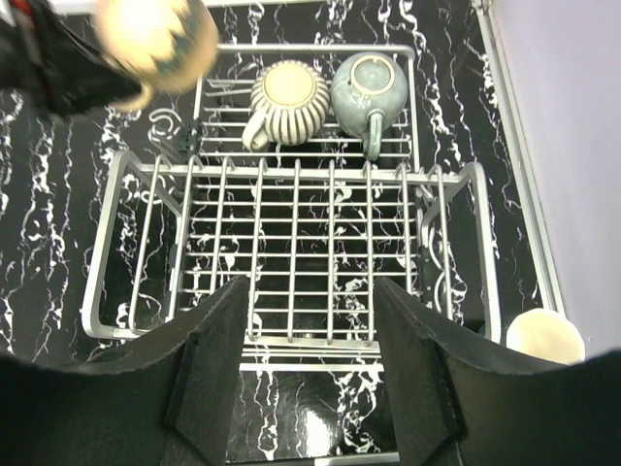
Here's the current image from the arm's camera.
### Tell me whether the tan cup seen at (541, 334) is left or right of the dish rack seen at (317, 222) in the image.
right

### Does the grey-green cup seen at (370, 84) have a width smaller than 20 cm?
yes

### Imagine someone sliding the grey-green cup seen at (370, 84) over to the tan cup seen at (541, 334). Right or left, in the image?
right

### To get to the grey-green cup seen at (370, 84), does the tan cup seen at (541, 334) need to travel up or down in the frame?
up

### To get the dish rack seen at (317, 222) to the tan cup seen at (541, 334), which way does it have to go in the frame: down or up?
down

